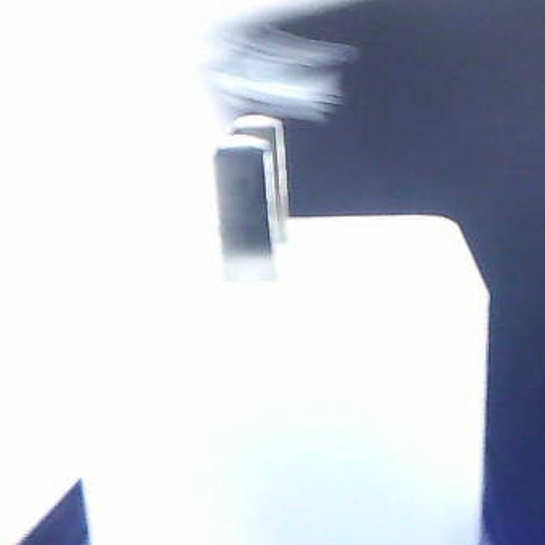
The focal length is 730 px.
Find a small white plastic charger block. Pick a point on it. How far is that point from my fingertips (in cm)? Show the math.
Where the fingertips would meet: pixel (303, 451), depth: about 9.6 cm
Small white plastic charger block: pixel (314, 414), depth: about 7.8 cm
Ahead = object depth - fingertip depth = 7.8 - 9.6 = -1.8 cm
Right of the fingertips: about 0.3 cm
Down from the fingertips: about -1.1 cm
Total distance = sqrt(ahead^2 + right^2 + down^2) = sqrt((-1.8)^2 + 0.3^2 + (-1.1)^2) = 2.1 cm
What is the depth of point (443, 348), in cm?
7.8
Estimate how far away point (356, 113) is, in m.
0.225
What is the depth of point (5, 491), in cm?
26.8
